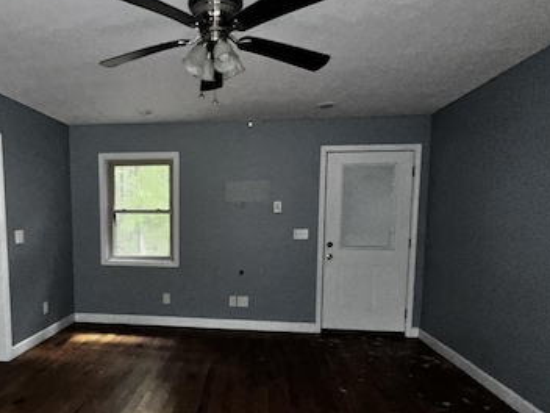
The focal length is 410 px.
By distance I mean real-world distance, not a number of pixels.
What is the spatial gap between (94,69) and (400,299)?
391cm

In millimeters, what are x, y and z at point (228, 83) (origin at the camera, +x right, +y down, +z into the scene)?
(-416, -984, 3472)

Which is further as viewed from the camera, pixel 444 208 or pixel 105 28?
pixel 444 208

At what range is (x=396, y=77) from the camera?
140 inches

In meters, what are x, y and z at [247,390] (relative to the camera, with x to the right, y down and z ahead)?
(-0.23, 1.45, 3.10)

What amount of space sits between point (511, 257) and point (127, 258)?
3.82 meters

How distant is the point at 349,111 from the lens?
4.62m

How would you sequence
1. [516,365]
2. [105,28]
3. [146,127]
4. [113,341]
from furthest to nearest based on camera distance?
[146,127] → [113,341] → [516,365] → [105,28]

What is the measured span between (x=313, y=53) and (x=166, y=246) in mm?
3312

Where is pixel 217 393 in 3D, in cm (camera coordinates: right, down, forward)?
(-45, 144, 299)

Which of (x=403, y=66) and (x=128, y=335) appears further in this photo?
(x=128, y=335)

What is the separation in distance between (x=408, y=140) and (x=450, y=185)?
2.52 ft

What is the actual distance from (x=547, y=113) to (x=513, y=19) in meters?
0.75

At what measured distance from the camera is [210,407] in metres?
2.75

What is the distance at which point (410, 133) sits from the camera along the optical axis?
16.1ft

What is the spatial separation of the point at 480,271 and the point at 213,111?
2856mm

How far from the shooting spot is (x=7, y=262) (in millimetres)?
3362

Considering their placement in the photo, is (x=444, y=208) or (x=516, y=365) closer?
(x=516, y=365)

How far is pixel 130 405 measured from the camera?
265cm

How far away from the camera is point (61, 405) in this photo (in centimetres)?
255

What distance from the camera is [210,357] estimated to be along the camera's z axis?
3.77 meters

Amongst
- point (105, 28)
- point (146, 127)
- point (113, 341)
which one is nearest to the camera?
point (105, 28)

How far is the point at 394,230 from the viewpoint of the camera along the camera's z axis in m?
4.88
